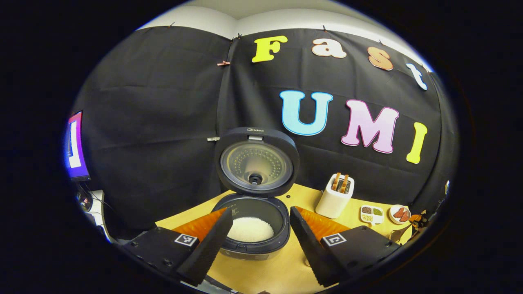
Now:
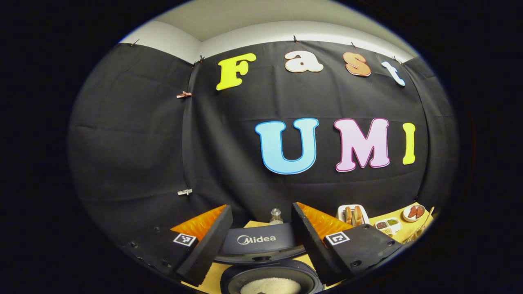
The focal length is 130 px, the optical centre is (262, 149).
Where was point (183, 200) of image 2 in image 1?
[210, 145]
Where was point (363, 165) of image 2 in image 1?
[365, 145]
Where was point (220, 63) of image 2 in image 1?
[255, 41]
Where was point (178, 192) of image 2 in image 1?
[208, 139]
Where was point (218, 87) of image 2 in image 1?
[253, 60]
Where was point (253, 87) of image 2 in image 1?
[283, 62]
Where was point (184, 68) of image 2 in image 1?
[224, 42]
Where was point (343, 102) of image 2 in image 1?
[358, 86]
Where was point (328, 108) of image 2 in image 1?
[344, 89]
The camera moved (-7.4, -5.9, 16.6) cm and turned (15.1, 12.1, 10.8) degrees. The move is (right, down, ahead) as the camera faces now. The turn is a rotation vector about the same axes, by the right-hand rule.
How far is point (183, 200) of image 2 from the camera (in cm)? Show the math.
Match in image 1: (210, 145)
Lens distortion: too large to triangulate
Depth: about 66.8 cm
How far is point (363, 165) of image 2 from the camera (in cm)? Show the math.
Match in image 1: (365, 145)
Lens distortion: too large to triangulate
Depth: about 53.0 cm
